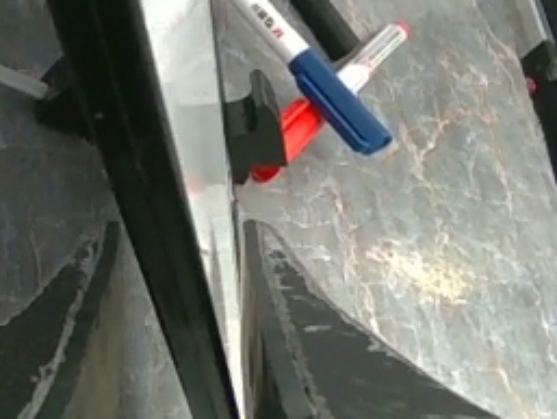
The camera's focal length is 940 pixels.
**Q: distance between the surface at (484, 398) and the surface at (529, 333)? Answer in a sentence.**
The surface at (529, 333) lies at a distance from the surface at (484, 398) of about 5.0 centimetres.

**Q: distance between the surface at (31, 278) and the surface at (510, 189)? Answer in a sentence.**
The surface at (510, 189) lies at a distance from the surface at (31, 278) of about 24.5 centimetres.

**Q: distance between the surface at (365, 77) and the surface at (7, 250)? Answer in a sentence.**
The surface at (7, 250) lies at a distance from the surface at (365, 77) of about 18.0 centimetres.

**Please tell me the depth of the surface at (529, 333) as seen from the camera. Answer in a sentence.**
The z-distance from the camera to the surface at (529, 333) is 35.7 centimetres.

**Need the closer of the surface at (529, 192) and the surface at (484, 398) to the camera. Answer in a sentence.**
Between the surface at (529, 192) and the surface at (484, 398), the one more in the foreground is the surface at (484, 398).

